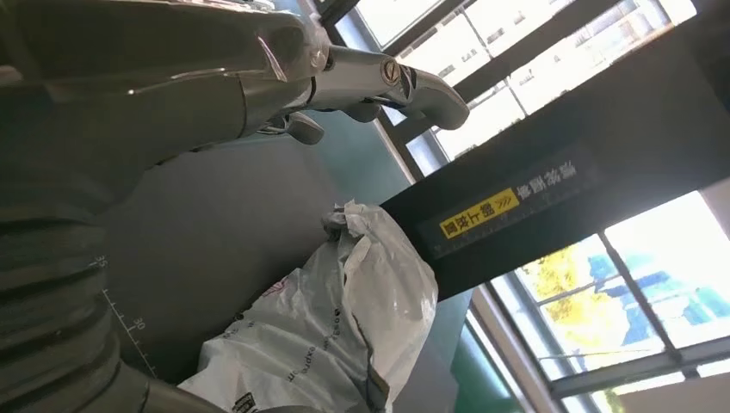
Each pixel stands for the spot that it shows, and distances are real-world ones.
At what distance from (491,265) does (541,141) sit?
0.139 metres

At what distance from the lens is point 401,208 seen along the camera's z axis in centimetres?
42.8

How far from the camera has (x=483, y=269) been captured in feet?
1.329

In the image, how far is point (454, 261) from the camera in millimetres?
416

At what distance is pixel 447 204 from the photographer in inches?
15.81

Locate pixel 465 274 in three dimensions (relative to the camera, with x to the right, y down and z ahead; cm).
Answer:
(11.1, 7.2, 41.5)

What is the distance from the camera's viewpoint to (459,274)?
1.373 ft

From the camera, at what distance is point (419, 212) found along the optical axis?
16.48 inches

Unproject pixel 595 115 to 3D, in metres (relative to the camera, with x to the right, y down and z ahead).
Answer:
(0.198, -0.081, 0.317)

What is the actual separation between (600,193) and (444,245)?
15.9 centimetres

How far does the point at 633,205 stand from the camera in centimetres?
32.5

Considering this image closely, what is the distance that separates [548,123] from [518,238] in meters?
0.117

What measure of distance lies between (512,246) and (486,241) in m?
0.026

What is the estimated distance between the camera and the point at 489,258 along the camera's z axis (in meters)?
0.398

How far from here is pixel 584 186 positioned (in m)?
0.337

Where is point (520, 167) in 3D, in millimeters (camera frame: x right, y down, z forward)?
(149, -41, 357)
